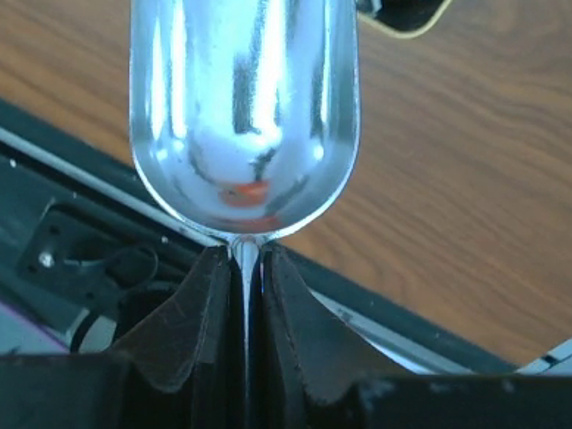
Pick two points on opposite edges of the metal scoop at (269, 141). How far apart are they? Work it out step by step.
Actual size ≈ 5.4 cm
Opposite edges: (131, 141), (358, 141)
Size in the image = 358 - 131 = 227 px
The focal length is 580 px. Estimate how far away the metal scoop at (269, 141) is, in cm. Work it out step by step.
Distance from the camera = focal length * actual size / size in the image = 580 * 5.4 / 227 = 13.8 cm
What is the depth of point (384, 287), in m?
0.371
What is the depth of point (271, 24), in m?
0.128
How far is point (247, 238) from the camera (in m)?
0.135
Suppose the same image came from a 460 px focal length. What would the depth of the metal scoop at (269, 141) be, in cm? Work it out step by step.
Distance from the camera = focal length * actual size / size in the image = 460 * 5.4 / 227 = 10.9 cm
